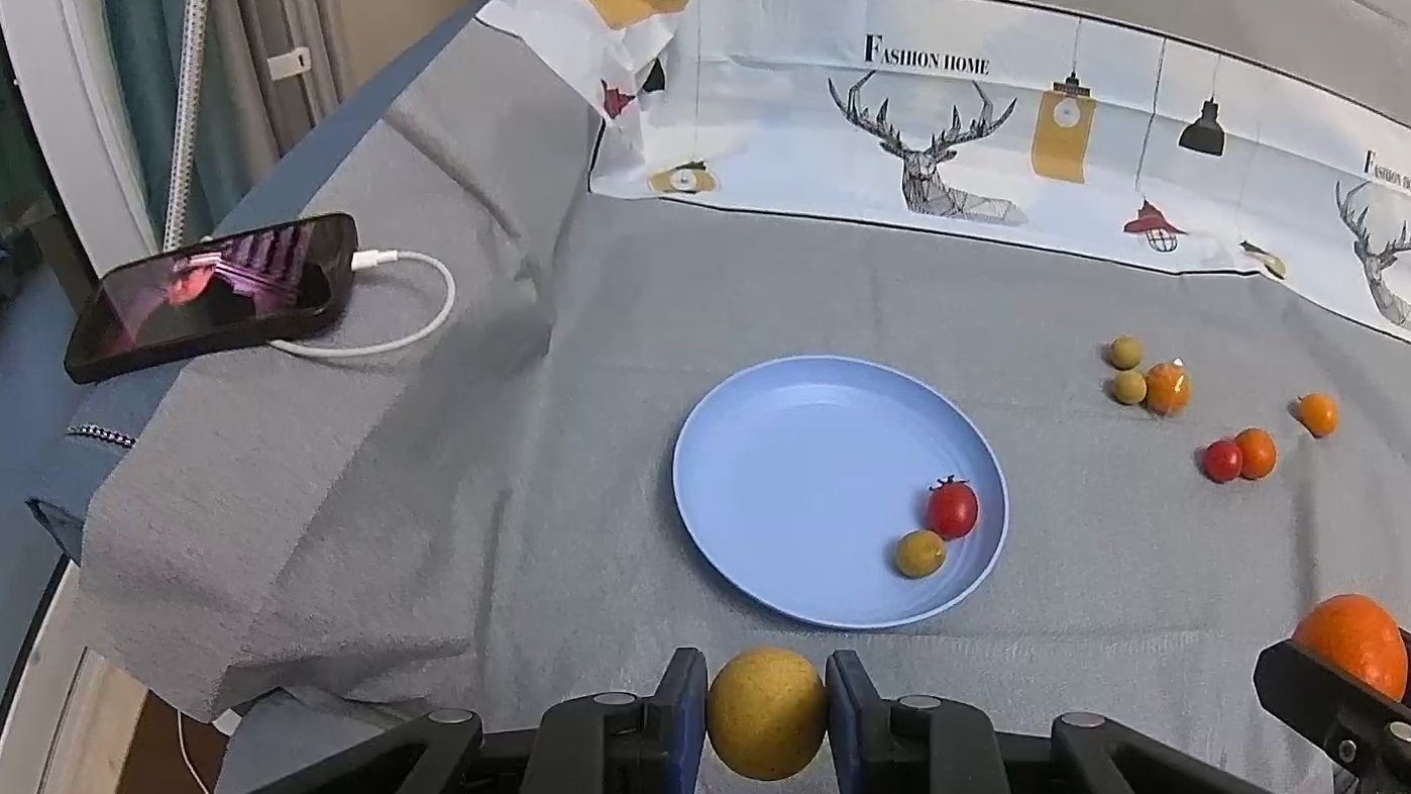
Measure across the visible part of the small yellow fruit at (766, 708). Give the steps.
Physical size: about 2.4 cm
Edges: (766, 647), (766, 780)
Size in pixels = 780 - 647 = 133 px
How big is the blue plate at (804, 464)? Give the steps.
Physical size: about 19.6 cm
Edges: (679, 439), (1001, 546)
Size in pixels = sqrt((1001 - 679)^2 + (546 - 439)^2) = 339 px
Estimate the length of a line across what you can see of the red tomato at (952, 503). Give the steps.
Physical size: about 3.7 cm
Edges: (952, 477), (952, 539)
Size in pixels = 539 - 477 = 62 px
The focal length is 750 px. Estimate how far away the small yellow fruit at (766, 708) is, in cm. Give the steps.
Distance from the camera = focal length * physical size / size in pixels = 750 * 2.4 / 133 = 13.5 cm
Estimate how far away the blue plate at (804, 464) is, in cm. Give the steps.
Distance from the camera = focal length * physical size / size in pixels = 750 * 19.6 / 339 = 43.4 cm
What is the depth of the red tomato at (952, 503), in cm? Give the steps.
Distance from the camera = focal length * physical size / size in pixels = 750 * 3.7 / 62 = 44.8 cm
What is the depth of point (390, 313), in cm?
30.8
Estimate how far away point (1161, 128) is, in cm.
65.7
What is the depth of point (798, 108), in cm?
68.9
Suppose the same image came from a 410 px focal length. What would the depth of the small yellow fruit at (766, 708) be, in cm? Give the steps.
Distance from the camera = focal length * physical size / size in pixels = 410 * 2.4 / 133 = 7.4 cm
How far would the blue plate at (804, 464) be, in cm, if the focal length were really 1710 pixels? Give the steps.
Distance from the camera = focal length * physical size / size in pixels = 1710 * 19.6 / 339 = 98.9 cm
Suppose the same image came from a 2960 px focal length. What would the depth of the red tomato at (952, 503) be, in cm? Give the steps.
Distance from the camera = focal length * physical size / size in pixels = 2960 * 3.7 / 62 = 176.6 cm
